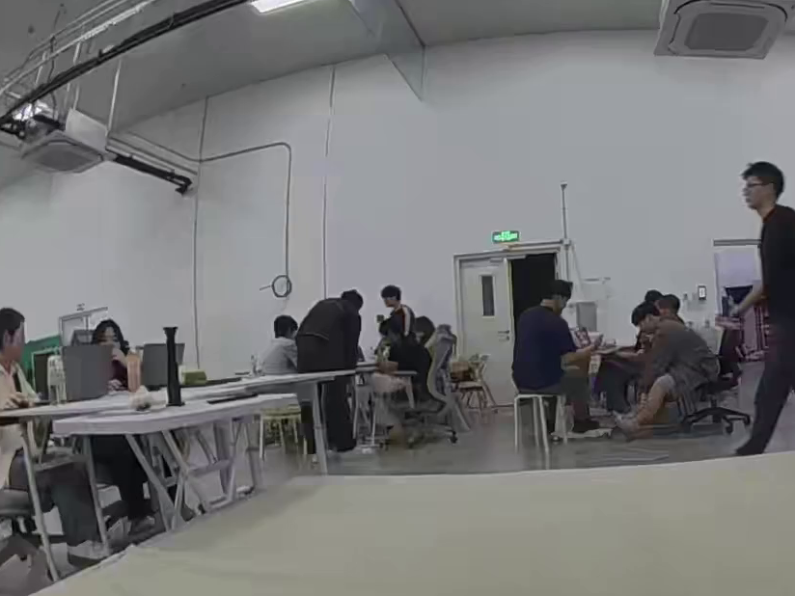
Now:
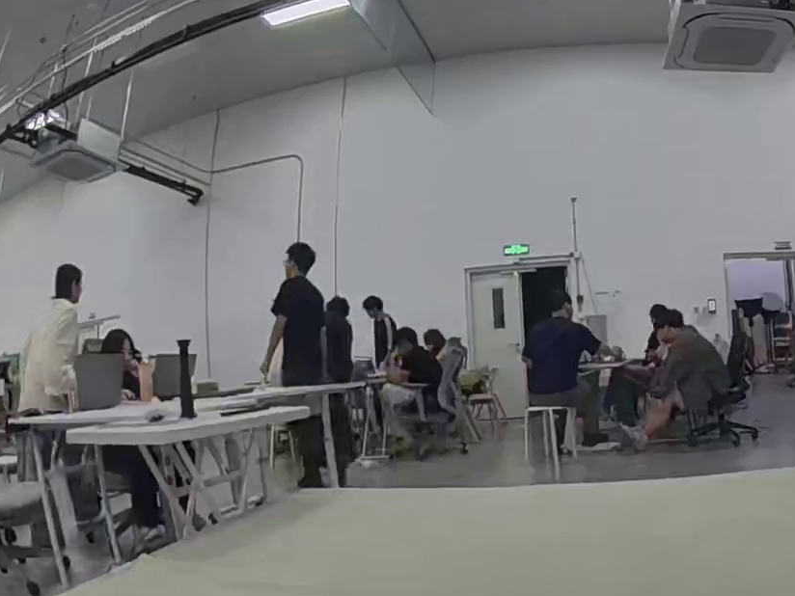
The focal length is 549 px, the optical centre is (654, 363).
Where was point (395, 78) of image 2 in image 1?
[384, 65]
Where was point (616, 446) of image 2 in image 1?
[607, 432]
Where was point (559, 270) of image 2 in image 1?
[548, 257]
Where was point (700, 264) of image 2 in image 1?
[690, 251]
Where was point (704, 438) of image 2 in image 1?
[696, 424]
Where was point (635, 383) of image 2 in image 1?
[625, 370]
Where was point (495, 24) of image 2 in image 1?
[485, 10]
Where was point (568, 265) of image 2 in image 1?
[558, 252]
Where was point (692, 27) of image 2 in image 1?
[683, 13]
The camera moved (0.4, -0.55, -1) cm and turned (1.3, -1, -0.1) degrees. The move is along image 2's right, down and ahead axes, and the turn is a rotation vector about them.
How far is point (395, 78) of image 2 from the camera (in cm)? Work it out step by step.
In image 1: (384, 65)
Lens distortion: too large to triangulate
Depth by eye ≈ 687.9 cm
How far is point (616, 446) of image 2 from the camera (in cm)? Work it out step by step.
In image 1: (607, 432)
Lens distortion: small
Corrected for the turn = (607, 432) rotated by (-1.3, 1, 0.1) degrees = (616, 445)
Disparity in y = 445 - 446 = -1 px, too small to triangulate
Depth by eye ≈ 454.5 cm
